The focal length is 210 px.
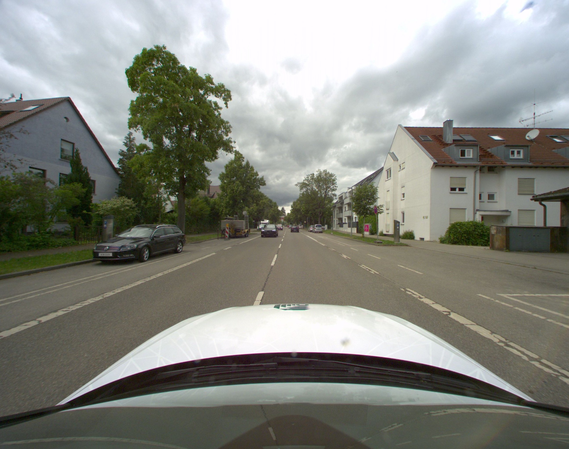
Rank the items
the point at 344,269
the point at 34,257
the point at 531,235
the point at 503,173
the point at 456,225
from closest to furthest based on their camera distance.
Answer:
the point at 344,269 < the point at 34,257 < the point at 531,235 < the point at 456,225 < the point at 503,173

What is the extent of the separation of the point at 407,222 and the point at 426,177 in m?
5.02

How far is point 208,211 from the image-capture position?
2902cm

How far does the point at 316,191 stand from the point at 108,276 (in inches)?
1903

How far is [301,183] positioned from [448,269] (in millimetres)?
49111

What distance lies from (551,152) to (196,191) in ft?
106

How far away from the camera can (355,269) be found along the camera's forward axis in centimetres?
736

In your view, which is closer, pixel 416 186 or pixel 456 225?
pixel 456 225

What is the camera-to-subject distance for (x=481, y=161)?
1830 centimetres

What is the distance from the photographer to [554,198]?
36.7ft

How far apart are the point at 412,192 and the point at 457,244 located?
24.4ft

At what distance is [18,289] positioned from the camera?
4967 millimetres

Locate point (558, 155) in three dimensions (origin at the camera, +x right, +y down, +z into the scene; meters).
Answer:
(24.41, -6.06, 19.24)

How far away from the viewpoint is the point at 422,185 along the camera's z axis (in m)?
19.7

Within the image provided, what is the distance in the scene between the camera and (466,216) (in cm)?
1834

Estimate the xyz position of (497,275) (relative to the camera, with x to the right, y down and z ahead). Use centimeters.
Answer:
(642, 157, 654)

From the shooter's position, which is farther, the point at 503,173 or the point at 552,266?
the point at 503,173

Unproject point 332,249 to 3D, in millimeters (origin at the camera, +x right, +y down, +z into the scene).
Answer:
(2736, 1647, 13299)

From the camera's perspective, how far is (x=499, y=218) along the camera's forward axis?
1886 cm

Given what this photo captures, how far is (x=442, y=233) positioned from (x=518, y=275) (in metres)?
13.6

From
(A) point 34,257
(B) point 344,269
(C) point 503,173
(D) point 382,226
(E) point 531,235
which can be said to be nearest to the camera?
(B) point 344,269

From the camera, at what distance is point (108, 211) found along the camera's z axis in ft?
53.5
